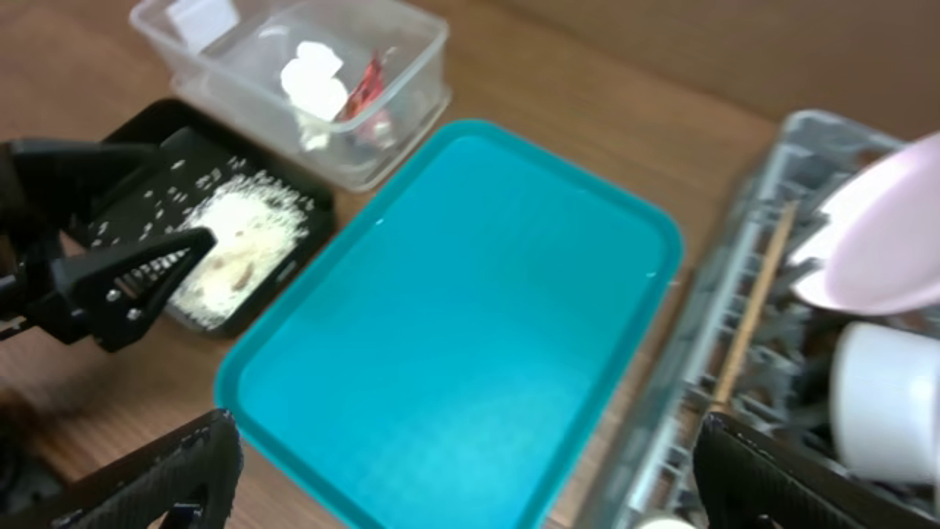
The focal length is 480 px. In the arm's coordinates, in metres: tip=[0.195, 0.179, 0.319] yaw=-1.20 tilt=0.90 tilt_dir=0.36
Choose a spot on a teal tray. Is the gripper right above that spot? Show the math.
Teal tray: at (416, 384)
Spot straight below the gripper: (460, 489)
Gap right in the picture: about -0.040 m
Gap up in the picture: about 0.085 m
Picture right, in the arm's axes = (cos(yaw), sin(yaw)) = (cos(-1.20), sin(-1.20)) = (0.362, -0.932)
Picture up, in the arm's axes = (-sin(yaw), cos(yaw)) = (0.932, 0.362)
Move = gap right * picture right + gap up * picture up = -0.040 * (0.362, -0.932) + 0.085 * (0.932, 0.362) = (0.065, 0.068) m
Goal = tip + move = (0.195, 0.179) + (0.065, 0.068) = (0.260, 0.247) m
Distance to move = sqrt(0.065^2 + 0.068^2) = 0.094 m
Lined up (within 0.02 m)? 0.094 >= 0.02, so no
